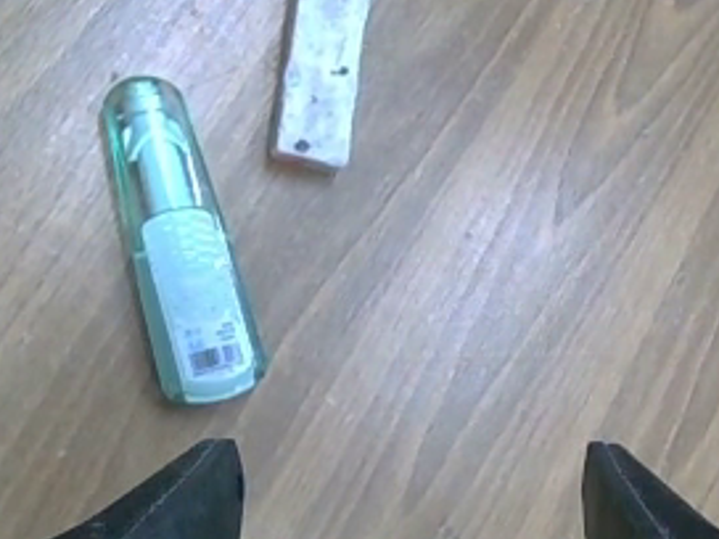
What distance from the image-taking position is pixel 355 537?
0.286 meters

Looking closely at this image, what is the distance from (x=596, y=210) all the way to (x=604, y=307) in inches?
1.23

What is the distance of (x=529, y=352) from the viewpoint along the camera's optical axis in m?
0.310

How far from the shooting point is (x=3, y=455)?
0.262m

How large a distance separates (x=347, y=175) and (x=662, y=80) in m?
0.116

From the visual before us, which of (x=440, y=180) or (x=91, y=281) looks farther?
(x=440, y=180)

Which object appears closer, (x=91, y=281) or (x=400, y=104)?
(x=91, y=281)

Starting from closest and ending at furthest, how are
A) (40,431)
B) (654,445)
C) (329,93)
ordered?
(40,431), (329,93), (654,445)

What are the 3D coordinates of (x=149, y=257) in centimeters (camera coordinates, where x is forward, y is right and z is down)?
(26.8, -5.2, -0.3)

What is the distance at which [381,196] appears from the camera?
303 millimetres

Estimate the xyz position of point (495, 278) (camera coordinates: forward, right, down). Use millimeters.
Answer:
(310, 41, 3)

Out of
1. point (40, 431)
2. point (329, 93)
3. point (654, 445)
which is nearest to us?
point (40, 431)

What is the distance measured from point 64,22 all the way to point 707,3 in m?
0.209

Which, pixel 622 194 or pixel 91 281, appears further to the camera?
pixel 622 194

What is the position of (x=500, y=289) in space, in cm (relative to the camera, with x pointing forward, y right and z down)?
(31.0, 4.3, 0.6)

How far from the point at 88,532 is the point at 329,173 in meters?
0.199

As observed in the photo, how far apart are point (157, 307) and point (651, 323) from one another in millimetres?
156

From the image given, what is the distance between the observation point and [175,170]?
272mm

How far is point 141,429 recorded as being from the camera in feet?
0.895

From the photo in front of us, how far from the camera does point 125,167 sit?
27.3cm

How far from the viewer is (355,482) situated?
0.288 m

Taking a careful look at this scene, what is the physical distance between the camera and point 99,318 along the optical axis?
0.898 ft

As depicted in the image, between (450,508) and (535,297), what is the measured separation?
69 millimetres
